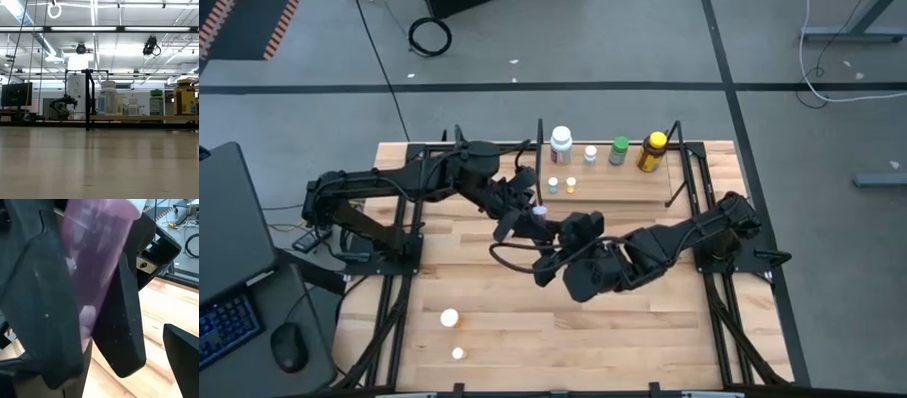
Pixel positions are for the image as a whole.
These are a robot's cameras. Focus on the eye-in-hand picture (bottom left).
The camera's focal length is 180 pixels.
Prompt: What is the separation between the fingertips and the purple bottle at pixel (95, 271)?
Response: 5.8 cm.

